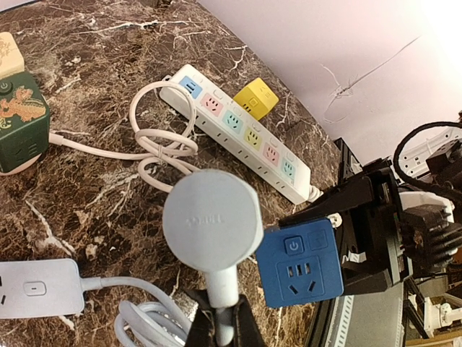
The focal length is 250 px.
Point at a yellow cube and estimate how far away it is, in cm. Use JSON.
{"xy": [254, 98], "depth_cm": 40.0}
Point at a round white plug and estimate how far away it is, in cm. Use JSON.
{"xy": [211, 220], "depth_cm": 7.2}
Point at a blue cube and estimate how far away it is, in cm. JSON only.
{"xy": [299, 267], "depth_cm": 16.4}
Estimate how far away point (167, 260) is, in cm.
25.5
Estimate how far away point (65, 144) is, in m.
0.223
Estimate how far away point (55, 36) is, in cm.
26.9
